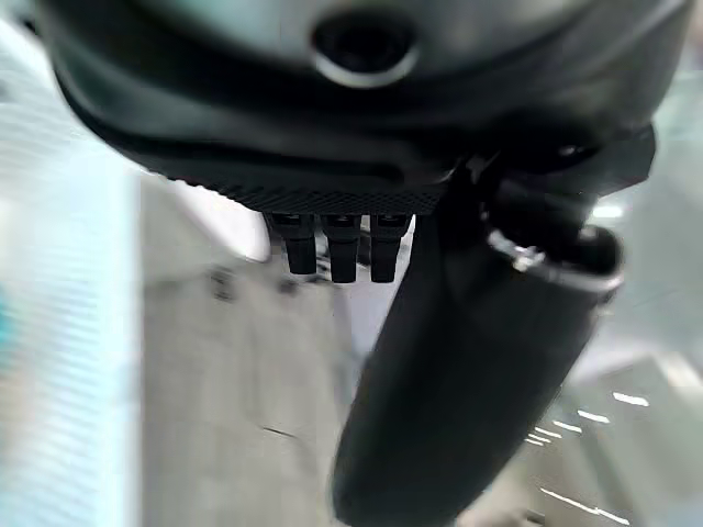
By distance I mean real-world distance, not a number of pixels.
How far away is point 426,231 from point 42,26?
0.07 metres

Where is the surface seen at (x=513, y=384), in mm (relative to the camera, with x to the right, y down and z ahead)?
(32, 24, 73)

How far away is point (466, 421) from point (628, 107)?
0.227 feet

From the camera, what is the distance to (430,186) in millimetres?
69

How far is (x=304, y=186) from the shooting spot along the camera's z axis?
7.0 cm

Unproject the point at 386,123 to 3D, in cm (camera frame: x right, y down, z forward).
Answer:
(0.3, -2.4, 5.3)

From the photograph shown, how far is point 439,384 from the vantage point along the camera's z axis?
7.7cm

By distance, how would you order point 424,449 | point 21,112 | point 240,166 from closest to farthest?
point 240,166, point 424,449, point 21,112

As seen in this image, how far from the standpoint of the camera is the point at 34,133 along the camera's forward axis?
0.816 feet

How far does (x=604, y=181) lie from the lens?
0.06 m

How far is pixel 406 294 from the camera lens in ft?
0.26

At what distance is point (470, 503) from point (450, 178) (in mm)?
89

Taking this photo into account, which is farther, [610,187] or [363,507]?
[363,507]

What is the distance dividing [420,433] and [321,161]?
0.07 metres

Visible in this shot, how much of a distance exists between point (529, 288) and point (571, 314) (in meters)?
0.01

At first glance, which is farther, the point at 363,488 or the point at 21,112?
the point at 21,112

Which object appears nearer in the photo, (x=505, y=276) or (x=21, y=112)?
(x=505, y=276)

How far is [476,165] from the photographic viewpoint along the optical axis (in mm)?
65

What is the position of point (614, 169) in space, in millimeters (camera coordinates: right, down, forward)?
(46, -20, 62)

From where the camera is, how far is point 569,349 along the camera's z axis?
0.07m

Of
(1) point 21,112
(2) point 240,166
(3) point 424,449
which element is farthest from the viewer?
(1) point 21,112

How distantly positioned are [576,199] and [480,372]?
4.0 centimetres

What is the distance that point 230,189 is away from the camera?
7.1cm
